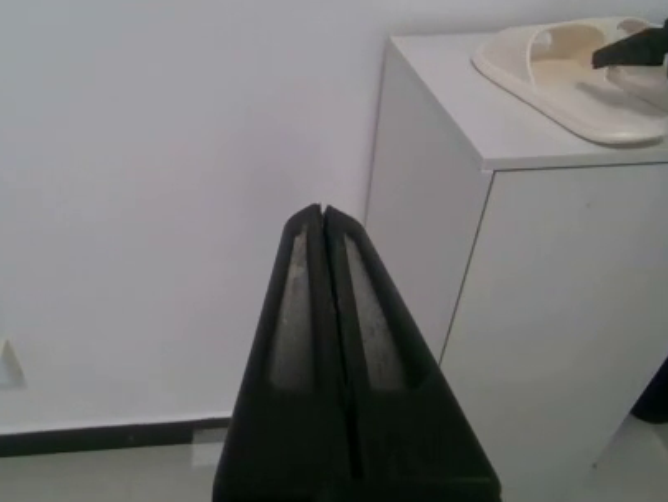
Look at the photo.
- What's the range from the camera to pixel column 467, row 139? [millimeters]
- I'd say 382 millimeters.
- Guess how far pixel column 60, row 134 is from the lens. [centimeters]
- Close to 55.1 centimeters.
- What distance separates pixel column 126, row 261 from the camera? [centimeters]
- 66.1 centimeters, roughly.
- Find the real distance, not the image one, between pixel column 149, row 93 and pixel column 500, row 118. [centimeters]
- 35.1 centimeters
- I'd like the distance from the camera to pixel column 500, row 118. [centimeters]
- 40.5 centimeters or so.
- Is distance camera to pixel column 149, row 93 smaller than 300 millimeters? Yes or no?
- No
